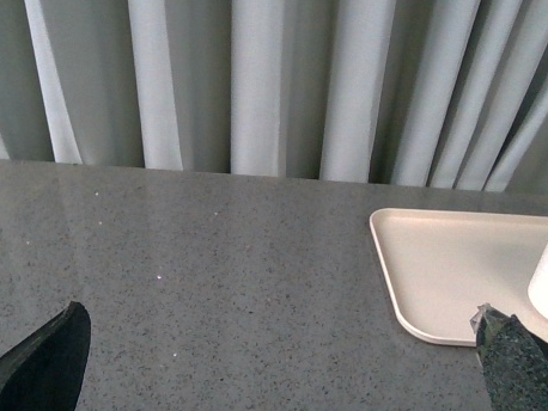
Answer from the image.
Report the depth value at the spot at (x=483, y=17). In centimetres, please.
57.1
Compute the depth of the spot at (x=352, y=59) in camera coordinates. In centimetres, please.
60.1
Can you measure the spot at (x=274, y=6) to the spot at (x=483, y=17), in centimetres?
24.0
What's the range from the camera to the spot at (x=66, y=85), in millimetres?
616
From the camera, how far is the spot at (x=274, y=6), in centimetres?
56.7
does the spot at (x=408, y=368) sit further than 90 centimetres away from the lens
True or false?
False.
